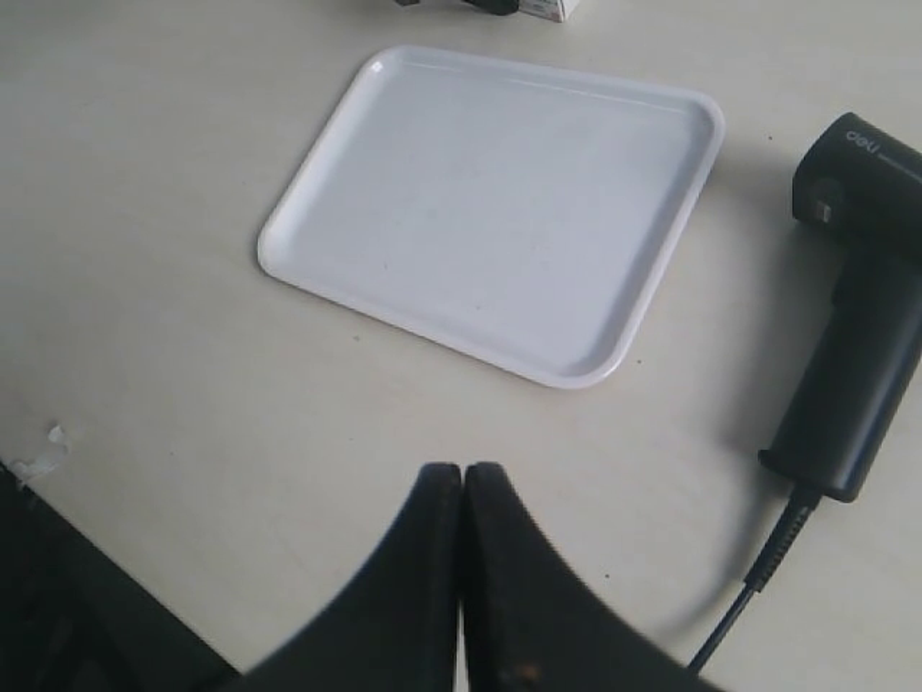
Input: Judging by the camera image, is 'the gripper is not to the right of the black barcode scanner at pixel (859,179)' false or true?
Output: true
Input: Which way should the black barcode scanner slide to reach the nearer side edge of the photo, left or right?
Output: right
